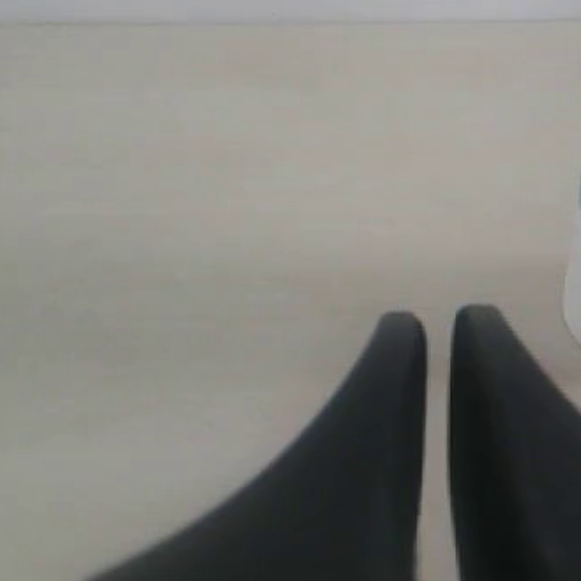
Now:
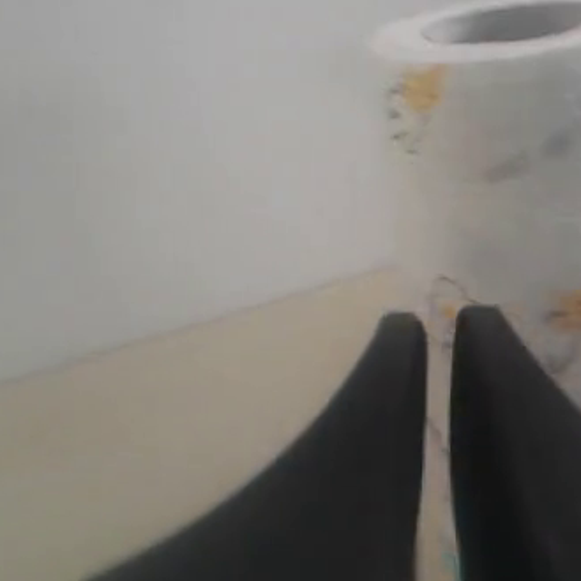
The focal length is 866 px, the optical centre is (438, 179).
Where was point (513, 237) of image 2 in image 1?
out of view
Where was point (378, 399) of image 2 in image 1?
on the gripper
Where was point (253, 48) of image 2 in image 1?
out of view
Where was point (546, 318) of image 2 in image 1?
out of view
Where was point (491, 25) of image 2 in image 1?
out of view
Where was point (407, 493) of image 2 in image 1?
on the gripper
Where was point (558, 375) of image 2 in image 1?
out of view
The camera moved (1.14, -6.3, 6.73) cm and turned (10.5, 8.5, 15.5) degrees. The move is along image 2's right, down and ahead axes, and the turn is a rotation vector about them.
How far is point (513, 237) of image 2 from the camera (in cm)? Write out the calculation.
Match in image 1: out of view, so can't triangulate
Depth by eye ≈ 21.7 cm
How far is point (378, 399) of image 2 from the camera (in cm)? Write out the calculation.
Match in image 1: it moves with the camera, so can't triangulate
Depth by eye ≈ 8.9 cm
